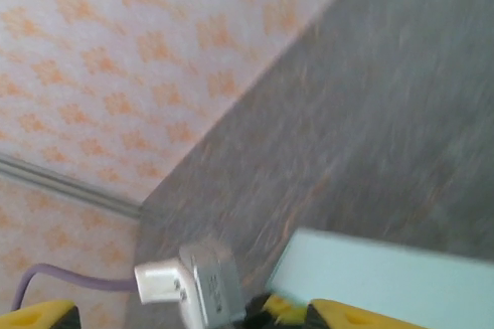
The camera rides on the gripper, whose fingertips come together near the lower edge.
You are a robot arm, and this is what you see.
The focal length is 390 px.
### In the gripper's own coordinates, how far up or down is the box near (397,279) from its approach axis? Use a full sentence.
The TCP, moving up or down in the gripper's frame to center on the box near (397,279), needs to go 34 mm down.

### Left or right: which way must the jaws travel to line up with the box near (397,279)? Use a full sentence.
Relative to my fingers, the box near (397,279) is on my right.

